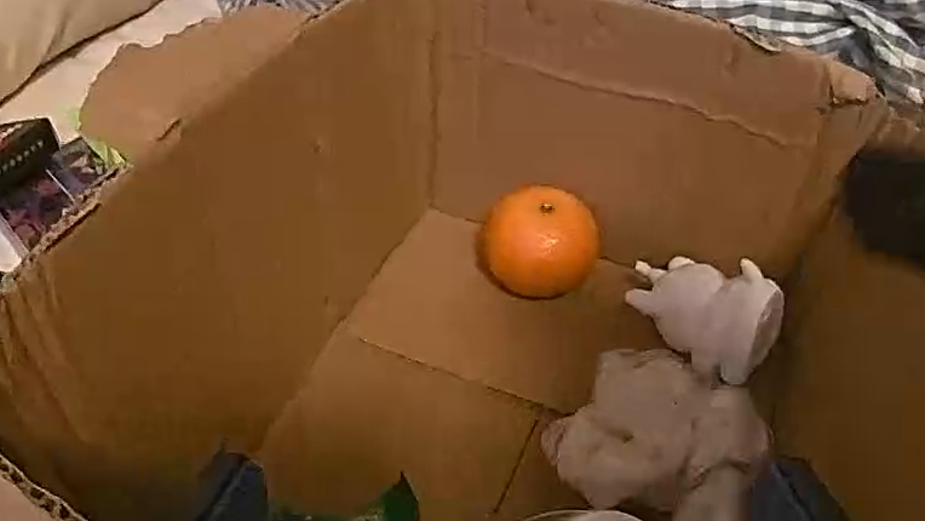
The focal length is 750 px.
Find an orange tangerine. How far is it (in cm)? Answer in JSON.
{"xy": [541, 240], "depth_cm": 34.7}
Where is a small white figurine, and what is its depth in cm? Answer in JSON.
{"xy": [712, 313], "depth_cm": 32.6}
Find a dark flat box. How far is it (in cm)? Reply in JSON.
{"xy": [10, 153], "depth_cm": 40.0}
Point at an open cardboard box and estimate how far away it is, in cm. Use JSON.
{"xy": [197, 213], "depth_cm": 22.9}
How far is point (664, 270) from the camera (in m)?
0.361
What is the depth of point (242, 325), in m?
0.269
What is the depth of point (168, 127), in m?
0.207
